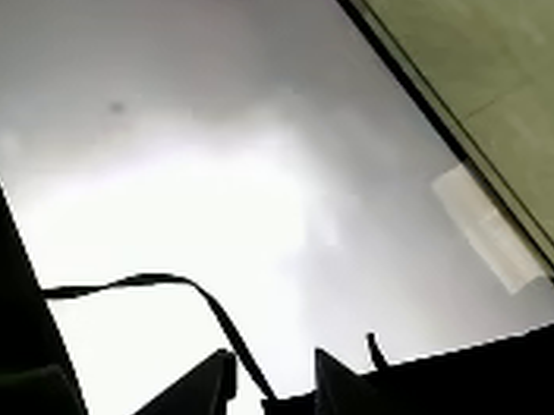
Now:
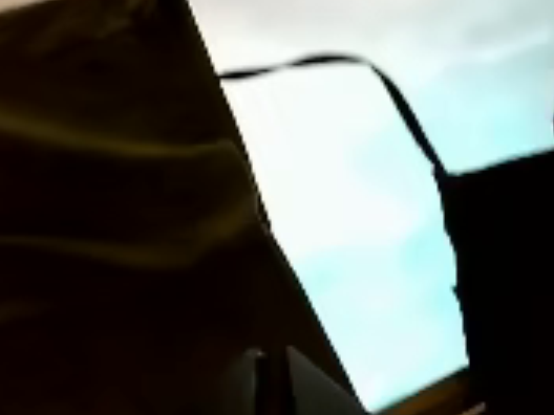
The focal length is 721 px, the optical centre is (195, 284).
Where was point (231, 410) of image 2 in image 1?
on the gripper
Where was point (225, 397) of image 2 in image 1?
on the gripper
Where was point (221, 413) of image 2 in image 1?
on the gripper
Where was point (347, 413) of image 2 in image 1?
on the gripper
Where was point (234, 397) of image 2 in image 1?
on the gripper
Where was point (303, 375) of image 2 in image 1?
on the gripper
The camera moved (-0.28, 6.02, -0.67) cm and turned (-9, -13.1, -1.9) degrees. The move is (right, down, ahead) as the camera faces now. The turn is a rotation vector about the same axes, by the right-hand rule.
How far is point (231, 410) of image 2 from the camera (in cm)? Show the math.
Same point in image 1: it moves with the camera, so can't triangulate
Estimated depth ≈ 13.0 cm
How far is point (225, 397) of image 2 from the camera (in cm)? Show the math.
Same point in image 1: it moves with the camera, so can't triangulate
Estimated depth ≈ 13.5 cm
